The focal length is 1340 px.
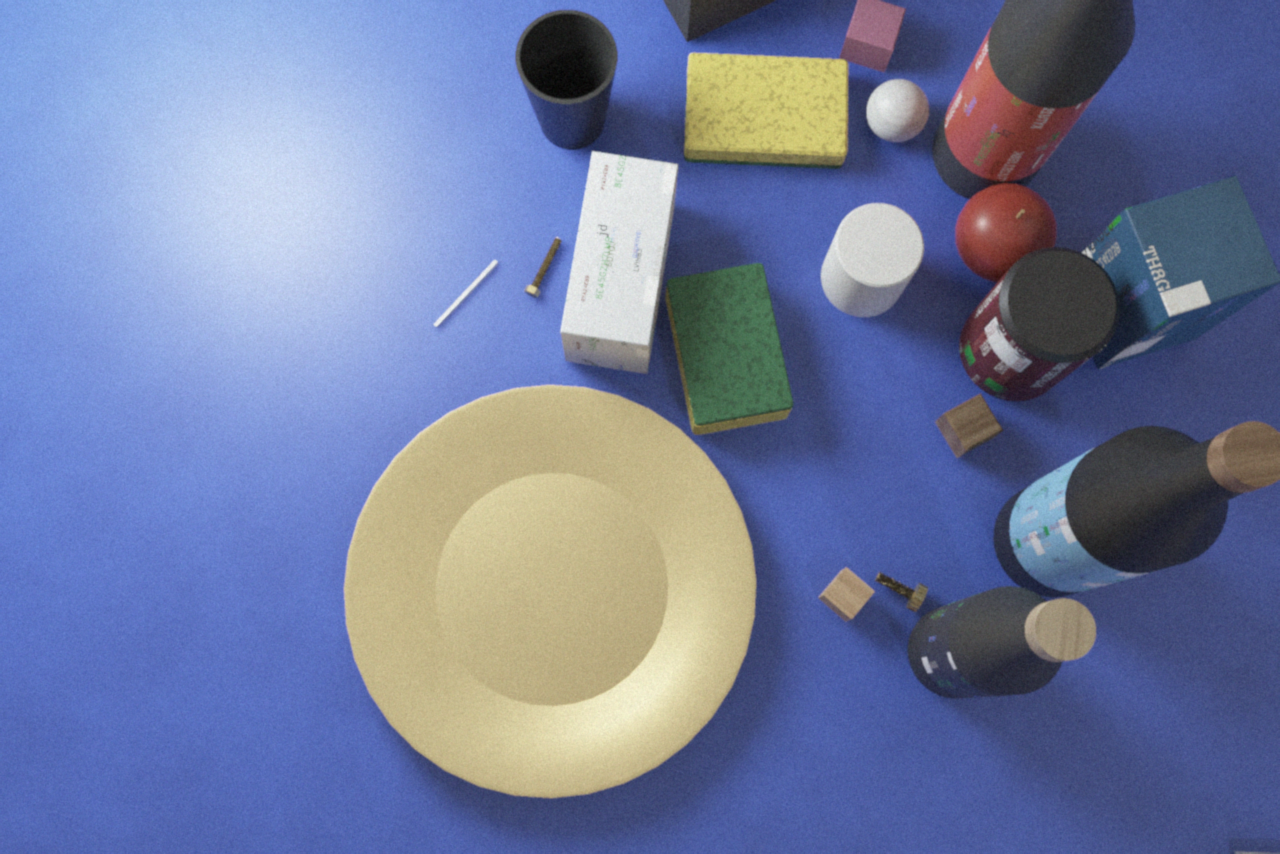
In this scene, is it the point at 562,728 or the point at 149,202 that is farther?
the point at 149,202

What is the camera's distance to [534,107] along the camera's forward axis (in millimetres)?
898

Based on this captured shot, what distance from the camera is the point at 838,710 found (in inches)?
34.39

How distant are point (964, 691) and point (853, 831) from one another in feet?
0.425

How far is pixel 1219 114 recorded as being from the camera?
0.965m

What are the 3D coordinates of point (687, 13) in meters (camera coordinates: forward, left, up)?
(0.935, -0.033, 0.287)

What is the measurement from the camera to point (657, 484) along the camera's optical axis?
893 mm

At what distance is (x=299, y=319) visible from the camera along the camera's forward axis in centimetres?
92.6

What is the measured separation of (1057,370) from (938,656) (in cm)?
19.3

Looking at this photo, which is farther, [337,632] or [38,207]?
[38,207]

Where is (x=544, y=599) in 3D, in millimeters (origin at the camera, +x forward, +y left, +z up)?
(883, 63, -113)

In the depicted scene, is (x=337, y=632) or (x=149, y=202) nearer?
(x=337, y=632)

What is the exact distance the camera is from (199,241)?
93.7 cm

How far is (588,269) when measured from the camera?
2.824 ft

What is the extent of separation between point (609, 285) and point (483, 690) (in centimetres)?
27.3

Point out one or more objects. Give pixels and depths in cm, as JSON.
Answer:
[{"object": "bottle", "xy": [998, 643], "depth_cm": 71.2}, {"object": "sponge", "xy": [766, 111], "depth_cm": 93.4}]

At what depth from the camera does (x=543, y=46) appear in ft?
2.947

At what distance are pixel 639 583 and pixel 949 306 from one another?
288mm
